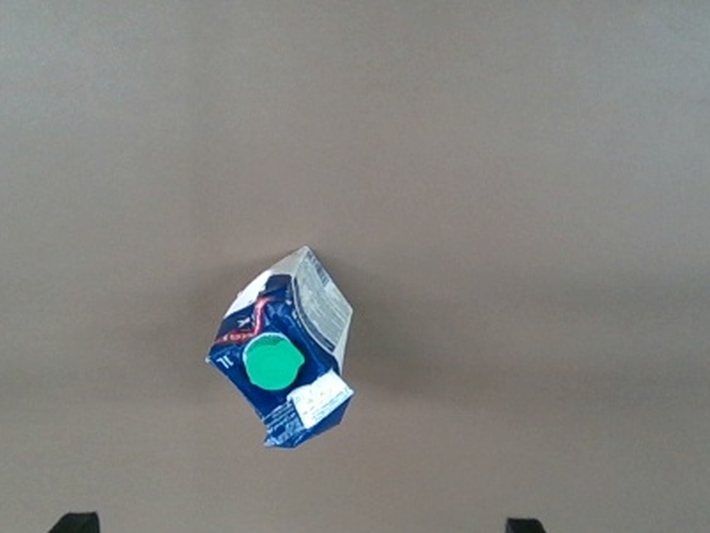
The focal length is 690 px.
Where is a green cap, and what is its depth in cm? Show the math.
Position in the image: (273, 362)
Edges: (251, 342), (291, 382)
Size in pixels = sqrt((291 - 251)^2 + (382 - 342)^2) = 57 px
Actual size ≈ 3.3 cm
Distance = focal length * actual size / size in pixels = 690 * 3.3 / 57 = 39.9 cm
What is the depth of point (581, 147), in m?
0.561
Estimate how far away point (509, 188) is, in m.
0.568
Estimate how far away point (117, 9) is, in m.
0.531
